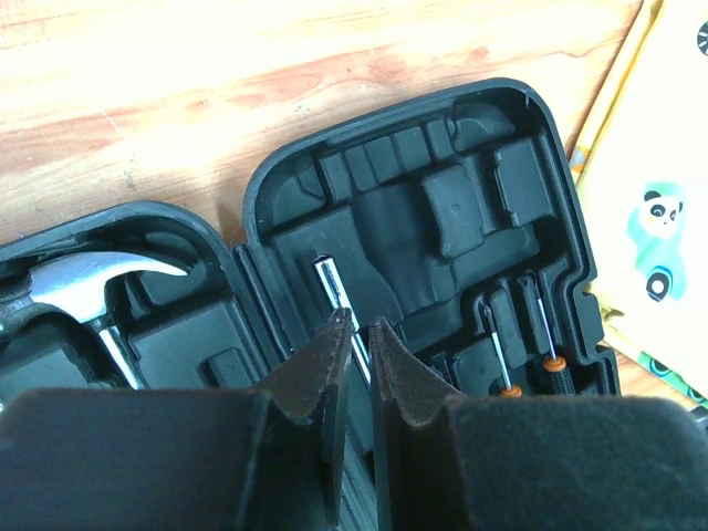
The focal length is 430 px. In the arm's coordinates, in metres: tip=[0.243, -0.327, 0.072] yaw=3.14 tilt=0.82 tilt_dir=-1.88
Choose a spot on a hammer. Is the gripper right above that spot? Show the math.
Hammer: pixel (68, 284)
Where the gripper would land: (337, 307)
Offset right in the image: about -0.097 m
Offset up in the image: about 0.011 m
Image right, in the arm's axes = (cos(yaw), sin(yaw)) = (cos(3.14), sin(3.14)) = (-1.000, 0.002)
Image up, in the arm's axes = (-sin(yaw), cos(yaw)) = (-0.002, -1.000)
Move = offset right * image right + offset up * image up = -0.097 * (-1.000, 0.002) + 0.011 * (-0.002, -1.000) = (0.097, -0.011) m
Target = tip + move = (0.243, -0.327) + (0.097, -0.011) = (0.340, -0.338) m
Length of the move = sqrt(0.097^2 + (-0.011)^2) = 0.098 m
Lined up (within 0.02 m)? 0.098 >= 0.02, so no
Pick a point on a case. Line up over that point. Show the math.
Case: pixel (438, 199)
Where the gripper would land: (337, 307)
Offset right in the image: about 0.045 m
Offset up in the image: about 0.045 m
Image right, in the arm's axes = (cos(yaw), sin(yaw)) = (cos(3.14), sin(3.14)) = (-1.000, 0.002)
Image up, in the arm's axes = (-sin(yaw), cos(yaw)) = (-0.002, -1.000)
Move = offset right * image right + offset up * image up = 0.045 * (-1.000, 0.002) + 0.045 * (-0.002, -1.000) = (-0.045, -0.045) m
Target = tip + move = (0.243, -0.327) + (-0.045, -0.045) = (0.198, -0.372) m
Length of the move = sqrt((-0.045)^2 + (-0.045)^2) = 0.064 m
Lined up to begin with (within 0.02 m)? 0.064 >= 0.02, so no
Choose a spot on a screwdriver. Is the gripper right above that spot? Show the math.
Screwdriver: pixel (556, 367)
Where the gripper would land: (337, 307)
Offset right in the image: about 0.119 m
Offset up in the image: about -0.038 m
Image right, in the arm's axes = (cos(yaw), sin(yaw)) = (cos(3.14), sin(3.14)) = (-1.000, 0.002)
Image up, in the arm's axes = (-sin(yaw), cos(yaw)) = (-0.002, -1.000)
Move = offset right * image right + offset up * image up = 0.119 * (-1.000, 0.002) + (-0.038) * (-0.002, -1.000) = (-0.119, 0.038) m
Target = tip + move = (0.243, -0.327) + (-0.119, 0.038) = (0.124, -0.289) m
Length of the move = sqrt((-0.119)^2 + 0.038^2) = 0.125 m
Lined up (within 0.02 m)? 0.125 >= 0.02, so no
